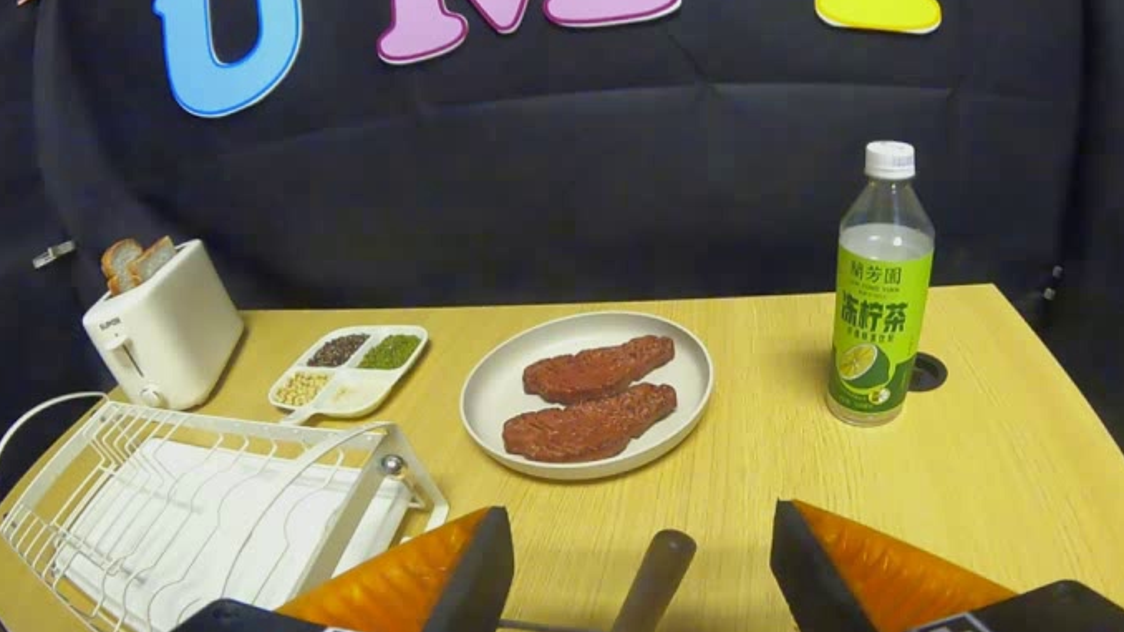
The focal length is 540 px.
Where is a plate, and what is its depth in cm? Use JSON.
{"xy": [493, 397], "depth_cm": 41.5}
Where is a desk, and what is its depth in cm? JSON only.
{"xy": [977, 473], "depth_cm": 28.1}
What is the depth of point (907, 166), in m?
0.27
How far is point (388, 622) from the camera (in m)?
0.08
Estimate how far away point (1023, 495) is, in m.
0.25
